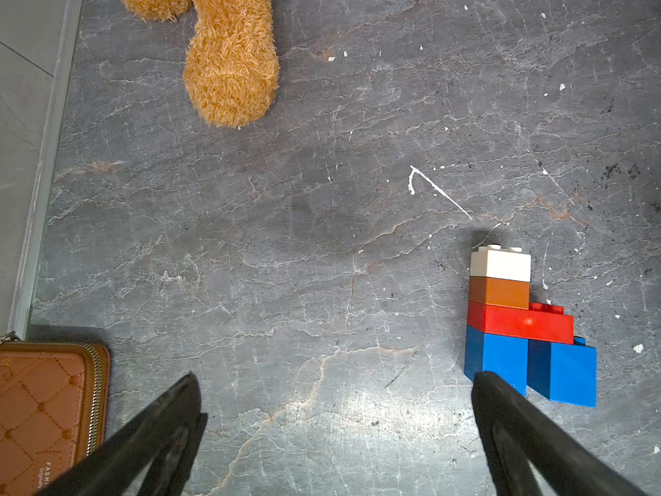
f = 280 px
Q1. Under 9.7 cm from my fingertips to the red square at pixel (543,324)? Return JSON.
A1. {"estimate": false}

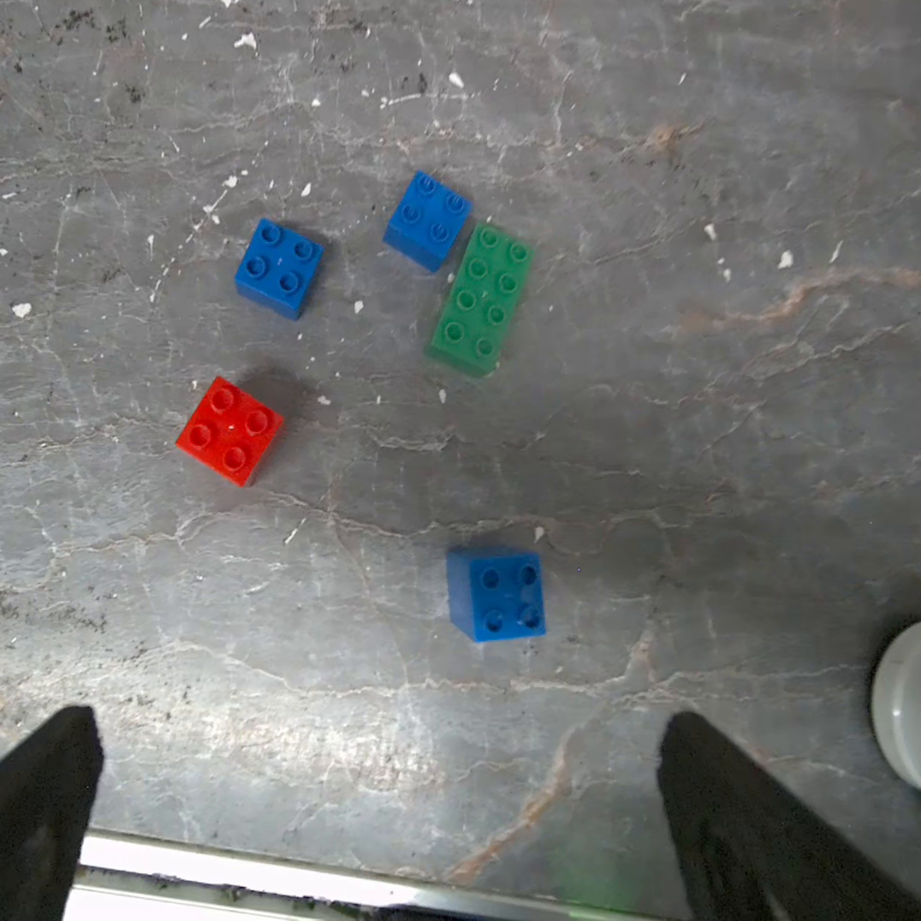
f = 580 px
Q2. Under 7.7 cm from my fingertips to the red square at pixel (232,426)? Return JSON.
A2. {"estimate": false}

